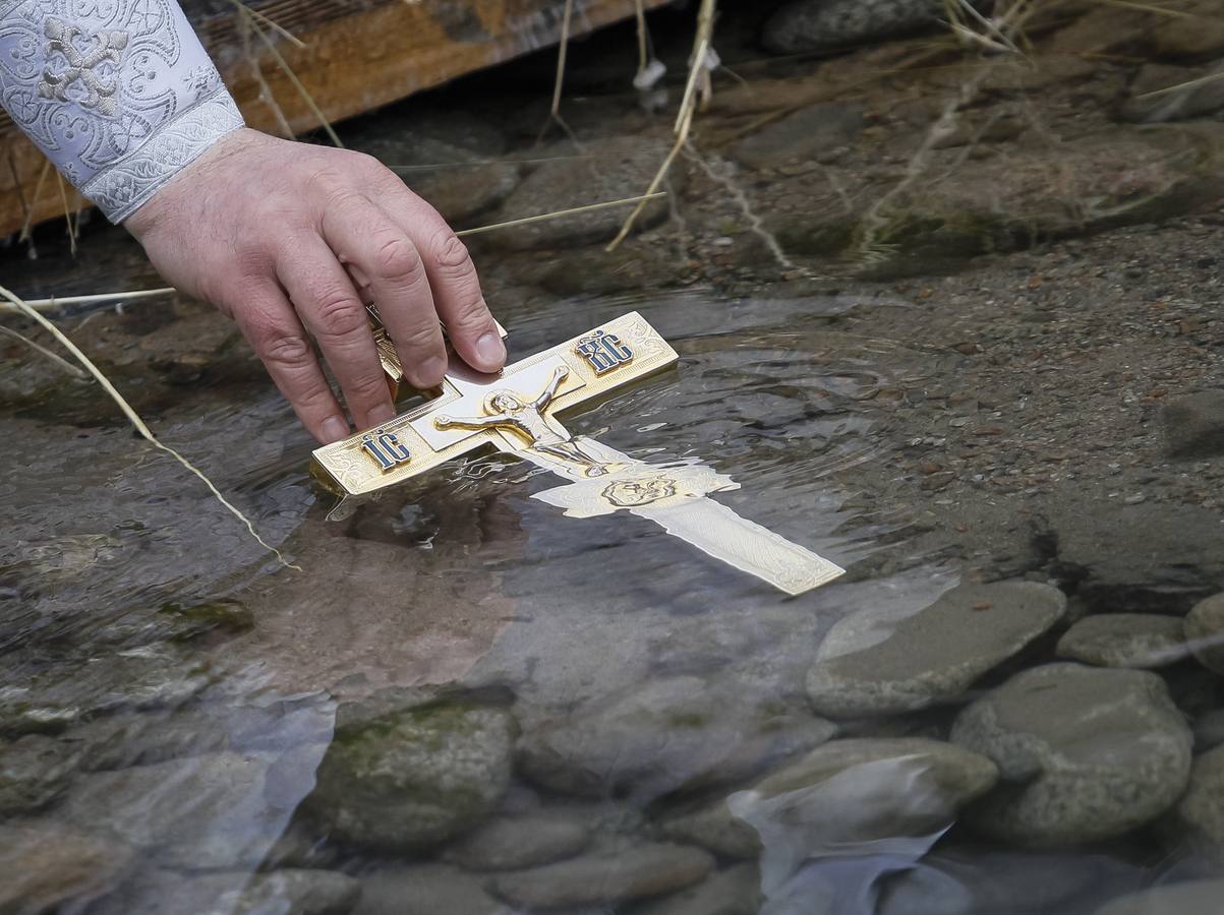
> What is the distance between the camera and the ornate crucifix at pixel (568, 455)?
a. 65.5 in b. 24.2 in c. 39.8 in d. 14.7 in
c. 39.8 in
